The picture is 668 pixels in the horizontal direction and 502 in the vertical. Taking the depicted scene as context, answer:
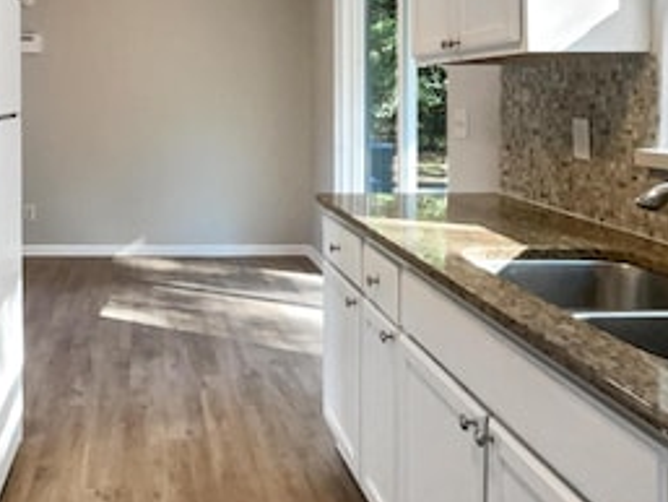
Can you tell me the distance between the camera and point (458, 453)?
2.12 meters

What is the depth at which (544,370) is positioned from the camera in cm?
165

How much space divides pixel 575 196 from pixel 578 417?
5.99 feet

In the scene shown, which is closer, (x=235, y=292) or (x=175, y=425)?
(x=175, y=425)

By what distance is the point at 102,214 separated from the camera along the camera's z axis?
8337 mm

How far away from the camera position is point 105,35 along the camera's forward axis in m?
8.15

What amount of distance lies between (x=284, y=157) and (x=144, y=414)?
4.63 metres

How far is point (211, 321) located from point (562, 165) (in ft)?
9.55

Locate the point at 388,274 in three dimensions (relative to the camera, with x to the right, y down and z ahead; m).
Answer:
(0.12, 0.06, 2.69)

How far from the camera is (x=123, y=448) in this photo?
368 cm

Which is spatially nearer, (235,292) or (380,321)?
(380,321)

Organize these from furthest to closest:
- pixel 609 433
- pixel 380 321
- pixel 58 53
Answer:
pixel 58 53
pixel 380 321
pixel 609 433

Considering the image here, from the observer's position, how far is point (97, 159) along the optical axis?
27.1 feet

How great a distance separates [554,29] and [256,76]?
226 inches

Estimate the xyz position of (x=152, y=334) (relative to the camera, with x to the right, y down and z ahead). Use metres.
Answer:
(-0.93, 0.43, 5.52)

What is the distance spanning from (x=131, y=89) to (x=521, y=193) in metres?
5.10

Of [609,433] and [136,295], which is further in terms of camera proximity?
[136,295]

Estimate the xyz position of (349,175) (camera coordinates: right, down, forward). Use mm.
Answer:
(89, -508, 7489)

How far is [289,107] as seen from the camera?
27.8 ft

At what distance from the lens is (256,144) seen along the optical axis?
8.46m

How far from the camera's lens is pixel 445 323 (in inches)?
85.9

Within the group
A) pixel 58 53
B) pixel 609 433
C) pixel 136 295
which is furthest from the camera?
pixel 58 53

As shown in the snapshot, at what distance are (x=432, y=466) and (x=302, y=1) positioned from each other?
21.2 ft
